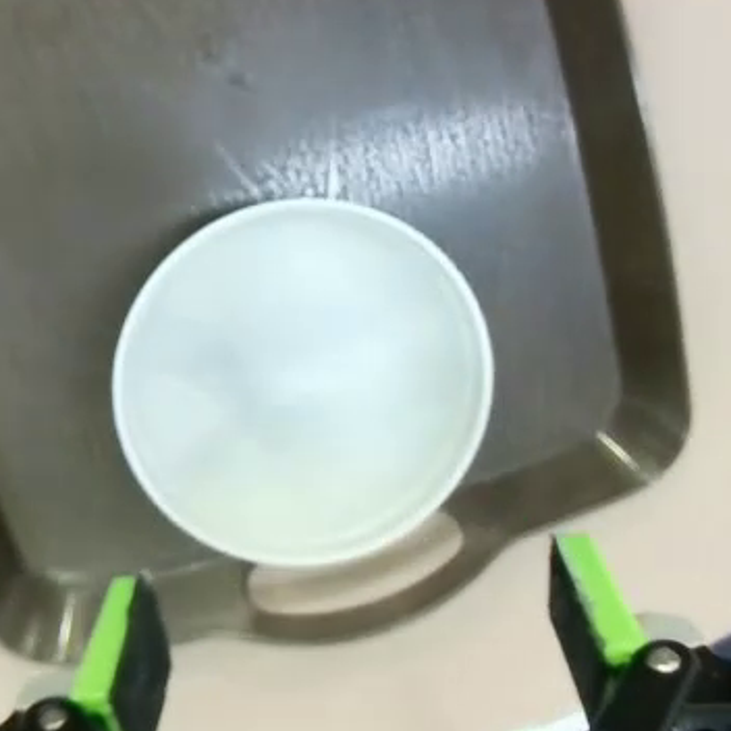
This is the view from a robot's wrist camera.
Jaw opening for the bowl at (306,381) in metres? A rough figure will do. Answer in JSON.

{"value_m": 0.11}

